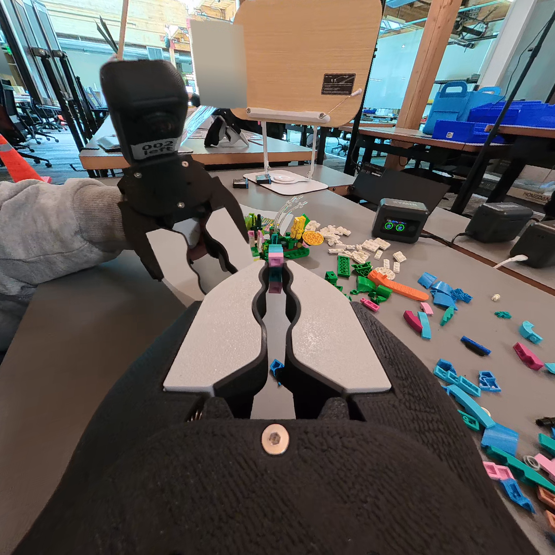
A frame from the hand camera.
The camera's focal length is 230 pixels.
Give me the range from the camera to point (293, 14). approximately 51.0 cm
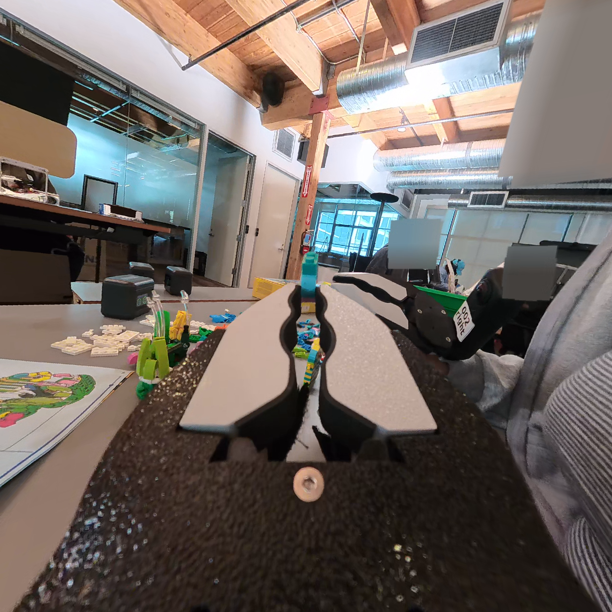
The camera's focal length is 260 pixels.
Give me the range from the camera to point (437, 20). approximately 207.2 cm
